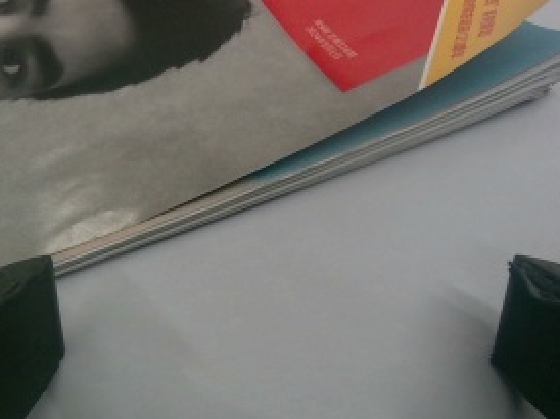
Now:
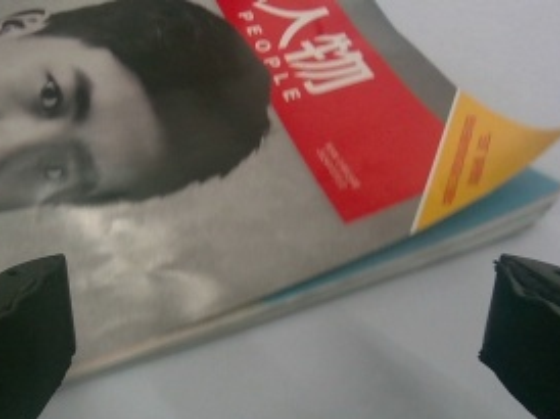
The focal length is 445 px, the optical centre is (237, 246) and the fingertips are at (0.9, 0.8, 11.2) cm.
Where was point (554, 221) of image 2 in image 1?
out of view
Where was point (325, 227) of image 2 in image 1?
[321, 98]
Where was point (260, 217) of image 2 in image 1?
[247, 95]
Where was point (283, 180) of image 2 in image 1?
[269, 59]
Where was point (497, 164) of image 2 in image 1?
[510, 13]
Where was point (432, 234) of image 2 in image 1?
[441, 94]
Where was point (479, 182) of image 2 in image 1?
[492, 32]
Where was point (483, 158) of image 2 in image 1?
[493, 11]
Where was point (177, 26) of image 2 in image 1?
out of view
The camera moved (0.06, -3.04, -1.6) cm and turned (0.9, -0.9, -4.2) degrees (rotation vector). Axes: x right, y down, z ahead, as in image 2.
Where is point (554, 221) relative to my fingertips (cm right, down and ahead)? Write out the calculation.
Match in image 1: out of view, so can't triangulate
Estimated depth ≈ 14.3 cm
Right of the camera = (x - centre x) × depth / focal length = (554 - 237) × 14.3 / 445 = 10.2 cm
Down from the camera = (y - centre y) × depth / focal length = (221 - 246) × 14.3 / 445 = -0.8 cm
From the fingertips = (right, down, depth) - fingertips = (10.2, -0.8, 14.3) - (0.9, 0.8, 11.2) = (9.3, -1.6, 3.1) cm
Between the fingers? no
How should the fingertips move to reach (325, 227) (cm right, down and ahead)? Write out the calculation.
Match in image 1: (321, 98)
Lens distortion: small
With the camera's turn undone = (321, 98) rotated by (-0.9, 0.9, 4.2) degrees = (338, 112)
Disparity in y = 112 - 227 = -115 px
Pixels from centre = 112 - 246 = -134 px
Depth = (focal length × move down - pixels from centre × move ahead) / disparity = (445 × (-3.04) - (-134) × (-1.6)) / (-115) = (-1352.8 - 214.4) / (-115) = -1567.2 / (-115) = 13.6 cm
Right of the camera = (x - centre x) × depth / focal length = (325 - 237) × 13.6 / 445 = 2.7 cm
Down from the camera = (y - centre y) × depth / focal length = (227 - 246) × 13.6 / 445 = -0.6 cm
From the fingertips = (right, down, depth) - fingertips = (2.7, -0.6, 13.6) - (0.9, 0.8, 11.2) = (1.8, -1.4, 2.4) cm
Between the fingers? no
